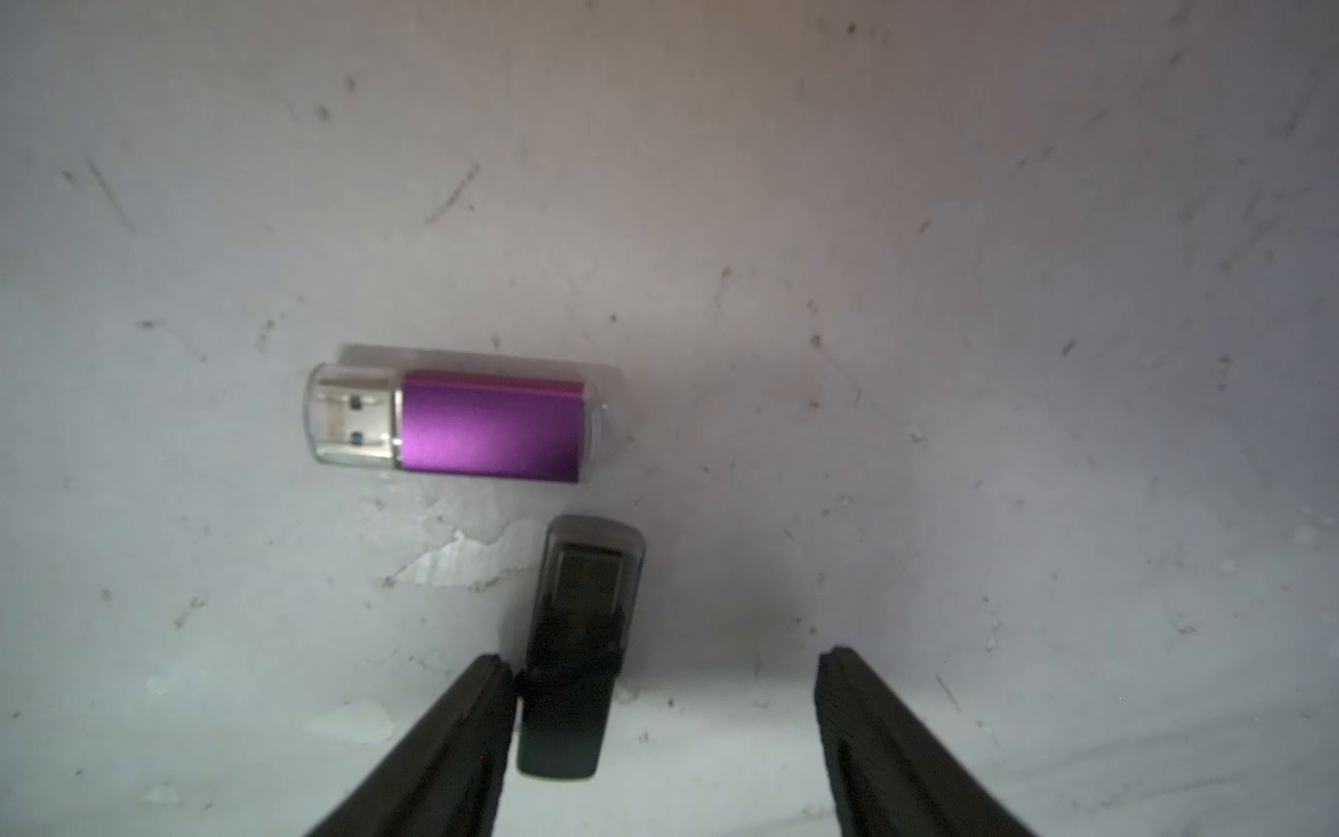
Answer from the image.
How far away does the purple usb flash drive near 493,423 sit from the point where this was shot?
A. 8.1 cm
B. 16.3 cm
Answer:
A. 8.1 cm
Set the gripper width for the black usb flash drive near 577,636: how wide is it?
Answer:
1.9 cm
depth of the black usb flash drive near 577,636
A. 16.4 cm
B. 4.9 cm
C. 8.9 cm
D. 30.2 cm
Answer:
C. 8.9 cm
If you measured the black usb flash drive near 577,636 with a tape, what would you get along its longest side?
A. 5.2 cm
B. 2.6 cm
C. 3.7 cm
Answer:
A. 5.2 cm
